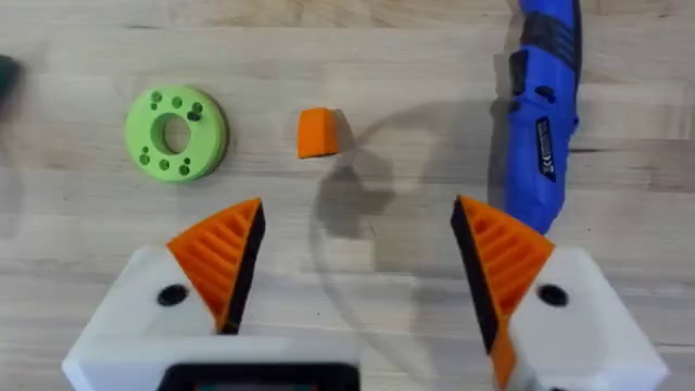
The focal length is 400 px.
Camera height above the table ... 36.6 centimetres
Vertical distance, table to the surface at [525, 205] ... 3.9 centimetres
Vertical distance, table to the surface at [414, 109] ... 0.0 centimetres
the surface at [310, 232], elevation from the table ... 0.0 centimetres
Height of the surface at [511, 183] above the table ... 3.3 centimetres
